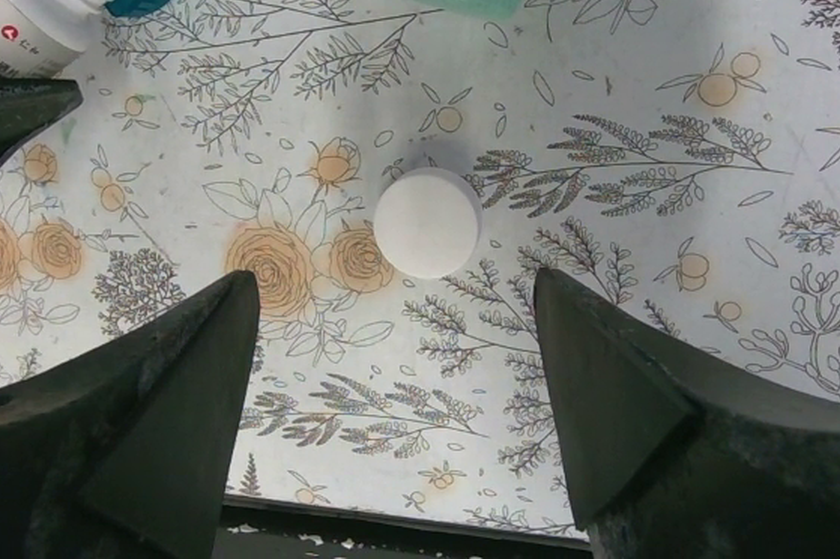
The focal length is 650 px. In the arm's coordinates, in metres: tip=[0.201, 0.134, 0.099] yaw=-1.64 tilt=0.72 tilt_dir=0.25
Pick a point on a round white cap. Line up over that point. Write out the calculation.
Round white cap: pixel (430, 205)
Where the gripper would land: (462, 211)
Offset right in the image ≈ -0.011 m
Offset up in the image ≈ 0.002 m
Image right, in the arm's axes = (cos(yaw), sin(yaw)) = (cos(-1.64), sin(-1.64)) = (-0.069, -0.998)
Image up, in the arm's axes = (-sin(yaw), cos(yaw)) = (0.998, -0.069)
Move = offset right × image right + offset up × image up = -0.011 × (-0.069, -0.998) + 0.002 × (0.998, -0.069) = (0.003, 0.011) m
New position = tip + move = (0.201, 0.134) + (0.003, 0.011) = (0.204, 0.145) m
Length of the move = √(0.003² + 0.011²) = 0.011 m
Lined up before the move (within 0.02 m)? 0.011 < 0.02, so yes
